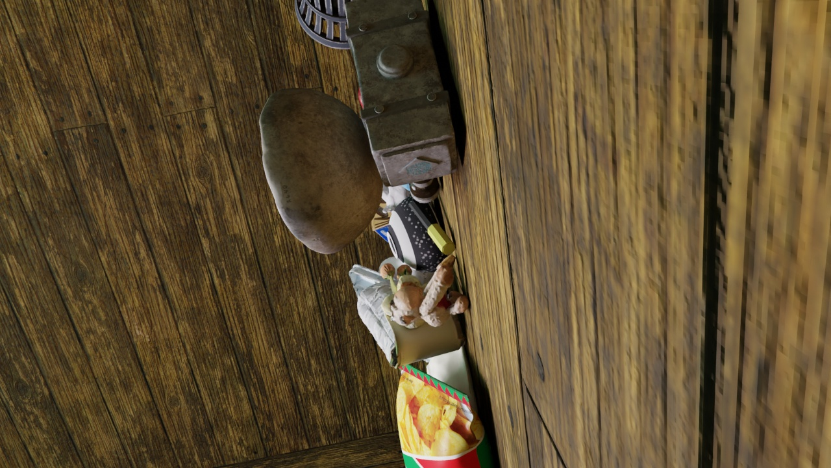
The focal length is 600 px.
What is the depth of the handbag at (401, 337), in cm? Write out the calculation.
Edge pixels: (358, 265), (413, 363)
Actual size parallel to the image plane: about 16.4 cm
Size in the image = sqrt((413 - 358)^2 + (363 - 265)^2) = 112 px
Distance = focal length * actual size / size in the image = 600 * 16.4 / 112 = 87.9 cm
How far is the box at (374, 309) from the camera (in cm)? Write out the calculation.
Edge pixels: (366, 267), (390, 365)
Actual size parallel to the image plane: about 17.7 cm
Size in the image = sqrt((390 - 366)^2 + (365 - 267)^2) = 101 px
Distance = focal length * actual size / size in the image = 600 * 17.7 / 101 = 105.1 cm
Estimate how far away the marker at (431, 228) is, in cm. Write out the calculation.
Edge pixels: (409, 201), (452, 253)
Actual size parallel to the image plane: about 9.0 cm
Size in the image = sqrt((452 - 409)^2 + (253 - 201)^2) = 67 px
Distance = focal length * actual size / size in the image = 600 * 9.0 / 67 = 80.6 cm
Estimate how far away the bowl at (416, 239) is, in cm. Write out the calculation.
Edge pixels: (411, 197), (411, 267)
Actual size parallel to the image plane: about 10.5 cm
Size in the image = 267 - 197 = 70 px
Distance = focal length * actual size / size in the image = 600 * 10.5 / 70 = 90.0 cm
